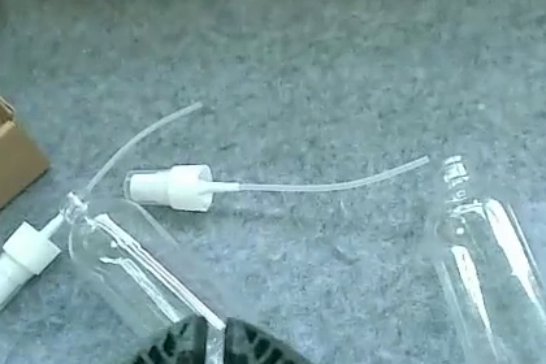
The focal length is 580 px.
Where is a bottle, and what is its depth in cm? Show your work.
Pixel: (515, 326)
Edges: (448, 306), (540, 273)
Span in the image = sqrt((540 - 448)^2 + (306 - 273)^2) = 98 px
Real span: about 4.2 cm
Distance = focal length * real span / span in the image = 580 * 4.2 / 98 = 24.9 cm
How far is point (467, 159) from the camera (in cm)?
28.4
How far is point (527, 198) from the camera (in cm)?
27.0
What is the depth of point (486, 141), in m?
0.287
